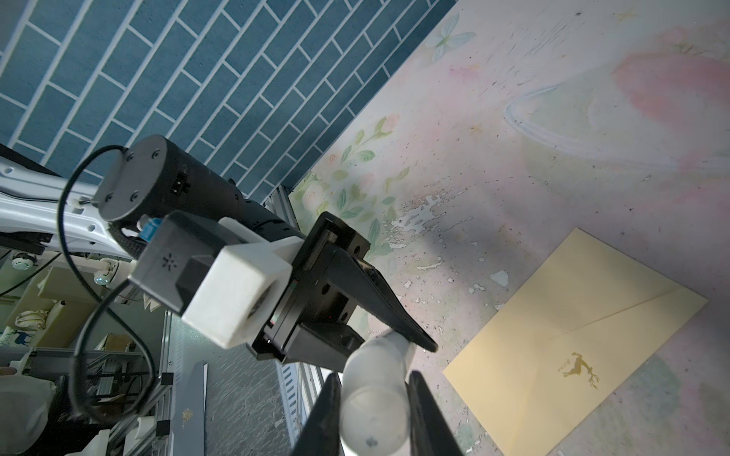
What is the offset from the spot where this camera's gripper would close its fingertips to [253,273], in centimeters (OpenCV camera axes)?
(-3.9, -3.9, -0.7)

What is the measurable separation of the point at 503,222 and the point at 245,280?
33.8 cm

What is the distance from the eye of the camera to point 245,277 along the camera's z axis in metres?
0.09

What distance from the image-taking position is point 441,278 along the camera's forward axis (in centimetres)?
36.4

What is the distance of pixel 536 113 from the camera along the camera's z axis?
369 mm

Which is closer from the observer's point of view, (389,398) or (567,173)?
(389,398)

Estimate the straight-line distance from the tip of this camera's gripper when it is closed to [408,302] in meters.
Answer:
0.29

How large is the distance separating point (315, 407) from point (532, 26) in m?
0.59

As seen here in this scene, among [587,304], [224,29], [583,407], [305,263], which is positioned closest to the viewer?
[305,263]

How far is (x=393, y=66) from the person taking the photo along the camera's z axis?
642mm

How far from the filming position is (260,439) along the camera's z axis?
439mm

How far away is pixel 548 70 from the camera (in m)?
0.38

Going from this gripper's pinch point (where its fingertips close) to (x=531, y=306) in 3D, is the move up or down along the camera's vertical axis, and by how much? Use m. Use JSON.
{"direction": "down", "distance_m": 0.021}

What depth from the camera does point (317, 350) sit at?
151 millimetres

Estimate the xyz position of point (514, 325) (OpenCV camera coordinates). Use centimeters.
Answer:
(16.3, 9.2, 29.4)

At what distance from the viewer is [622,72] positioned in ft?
1.06

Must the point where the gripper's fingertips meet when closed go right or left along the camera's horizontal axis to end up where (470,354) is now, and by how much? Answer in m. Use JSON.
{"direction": "right", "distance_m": 0.120}

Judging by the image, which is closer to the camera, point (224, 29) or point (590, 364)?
point (590, 364)

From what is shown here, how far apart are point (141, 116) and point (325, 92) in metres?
0.37

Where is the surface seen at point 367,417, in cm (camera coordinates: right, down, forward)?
(-0.1, 5.2, 8.0)

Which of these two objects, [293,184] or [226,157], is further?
[293,184]

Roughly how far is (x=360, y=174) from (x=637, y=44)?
1.411ft

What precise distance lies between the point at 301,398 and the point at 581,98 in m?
0.58

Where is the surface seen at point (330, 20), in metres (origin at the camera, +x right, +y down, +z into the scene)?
(-0.084, -0.423, 0.530)

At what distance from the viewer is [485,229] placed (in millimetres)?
352

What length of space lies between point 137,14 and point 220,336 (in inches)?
23.63

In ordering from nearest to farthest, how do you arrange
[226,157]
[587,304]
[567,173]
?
[587,304], [567,173], [226,157]
